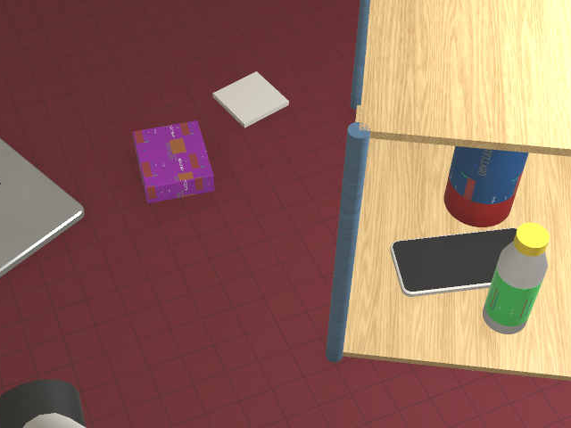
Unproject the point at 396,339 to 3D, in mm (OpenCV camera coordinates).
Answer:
(112, 127, 975)

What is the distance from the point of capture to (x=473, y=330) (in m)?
0.98

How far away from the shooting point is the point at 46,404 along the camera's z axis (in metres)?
0.67

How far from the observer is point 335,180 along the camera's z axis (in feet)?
3.68

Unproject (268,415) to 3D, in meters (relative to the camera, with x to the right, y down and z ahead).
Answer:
(-0.016, 0.194, 0.926)

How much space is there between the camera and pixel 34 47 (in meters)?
1.26

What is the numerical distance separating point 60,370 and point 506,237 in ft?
1.62

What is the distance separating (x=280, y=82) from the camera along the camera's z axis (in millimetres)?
1226

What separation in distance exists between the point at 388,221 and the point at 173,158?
25.6cm

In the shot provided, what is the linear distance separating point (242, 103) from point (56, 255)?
305mm

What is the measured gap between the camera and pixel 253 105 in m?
1.19

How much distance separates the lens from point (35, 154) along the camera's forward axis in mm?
1139

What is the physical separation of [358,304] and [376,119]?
12.53 inches

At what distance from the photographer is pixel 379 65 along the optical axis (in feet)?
2.52

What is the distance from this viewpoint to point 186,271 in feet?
3.39

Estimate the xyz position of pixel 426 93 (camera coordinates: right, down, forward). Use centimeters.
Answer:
(11.0, -9.4, 74.9)
